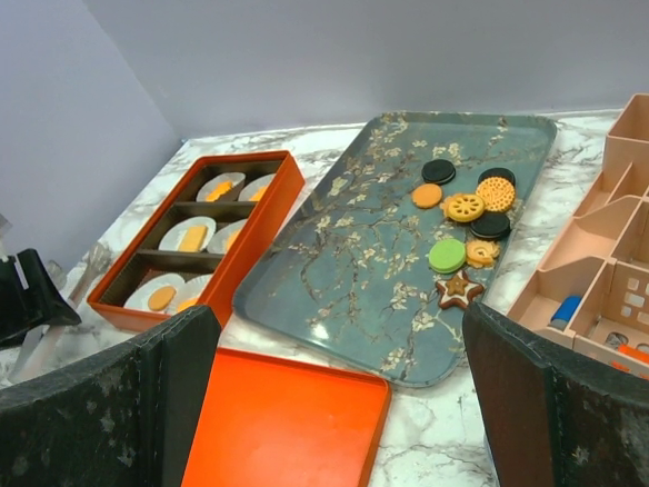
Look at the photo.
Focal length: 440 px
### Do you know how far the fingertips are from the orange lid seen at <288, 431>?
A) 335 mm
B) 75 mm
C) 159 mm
A

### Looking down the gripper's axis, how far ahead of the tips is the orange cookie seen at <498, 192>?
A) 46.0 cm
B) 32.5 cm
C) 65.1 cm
B

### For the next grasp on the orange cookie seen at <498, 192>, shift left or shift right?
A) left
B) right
B

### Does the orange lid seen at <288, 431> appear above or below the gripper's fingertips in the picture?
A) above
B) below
B

